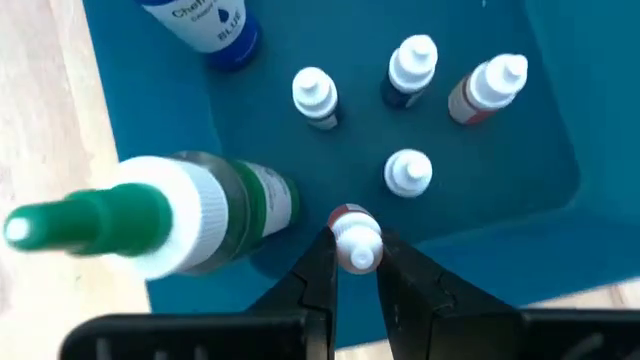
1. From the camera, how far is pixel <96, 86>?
17.9 cm
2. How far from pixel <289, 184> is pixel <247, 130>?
4.1 cm
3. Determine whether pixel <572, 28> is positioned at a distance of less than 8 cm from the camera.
no
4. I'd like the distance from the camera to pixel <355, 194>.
16.2 cm
